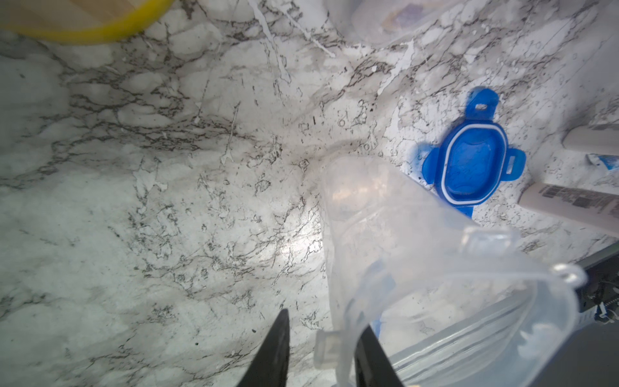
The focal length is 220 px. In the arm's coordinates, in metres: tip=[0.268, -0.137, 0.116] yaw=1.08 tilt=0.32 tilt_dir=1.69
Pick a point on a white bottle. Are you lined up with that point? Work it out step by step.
White bottle: at (566, 203)
Where the gripper would land: (316, 319)
Gap right in the picture ≈ 0.278 m
Gap up in the picture ≈ 0.007 m
Picture right, in the arm's axes = (cos(yaw), sin(yaw)) = (cos(1.08), sin(1.08)) = (0.471, 0.882)
Picture up, in the arm's axes = (-sin(yaw), cos(yaw)) = (-0.882, 0.471)
Move = gap right × picture right + gap up × picture up = 0.278 × (0.471, 0.882) + 0.007 × (-0.882, 0.471) = (0.125, 0.248) m
Goal = tip + move = (0.268, -0.137) + (0.125, 0.248) = (0.393, 0.111) m
Length of the move = √(0.125² + 0.248²) = 0.278 m
Lined up (within 0.02 m)? 0.278 ≥ 0.02, so no
